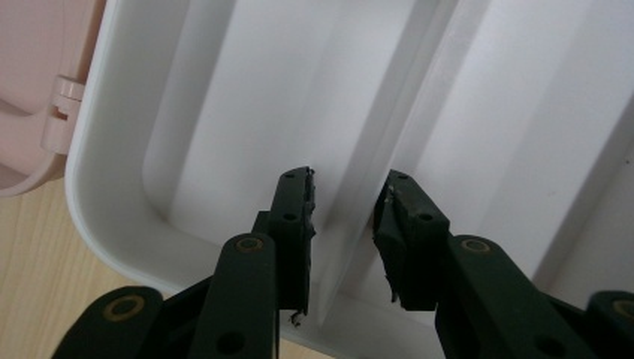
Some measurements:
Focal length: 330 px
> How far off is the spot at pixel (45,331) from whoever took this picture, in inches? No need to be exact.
10 inches
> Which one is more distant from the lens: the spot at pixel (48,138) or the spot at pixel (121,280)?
The spot at pixel (121,280)
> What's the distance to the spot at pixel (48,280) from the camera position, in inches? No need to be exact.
9 inches
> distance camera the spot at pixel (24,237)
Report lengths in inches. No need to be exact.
9 inches
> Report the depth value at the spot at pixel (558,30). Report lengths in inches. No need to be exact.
5 inches
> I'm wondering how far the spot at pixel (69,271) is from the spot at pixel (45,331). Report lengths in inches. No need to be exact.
2 inches
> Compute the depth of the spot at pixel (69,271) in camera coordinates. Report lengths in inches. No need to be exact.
9 inches
